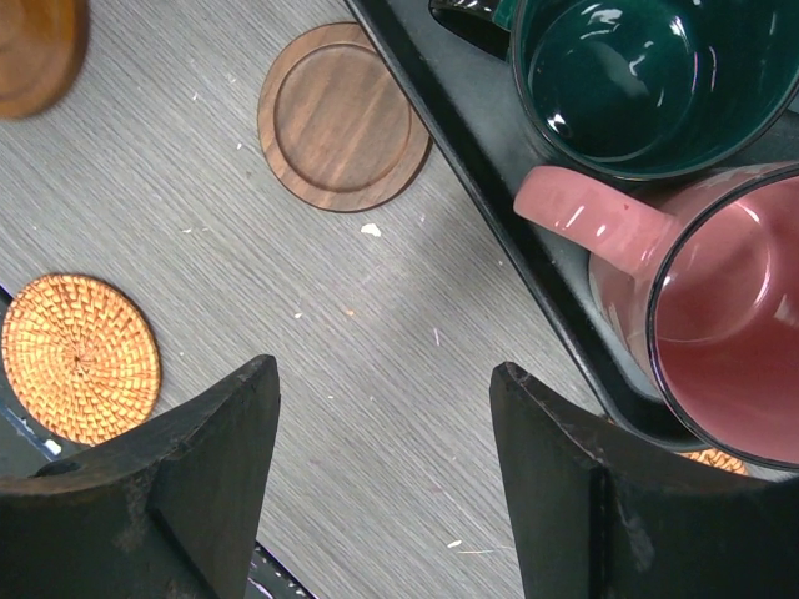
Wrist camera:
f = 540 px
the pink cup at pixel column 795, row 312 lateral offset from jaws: 17.1 cm to the right
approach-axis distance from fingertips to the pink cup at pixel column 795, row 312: 5.8 cm
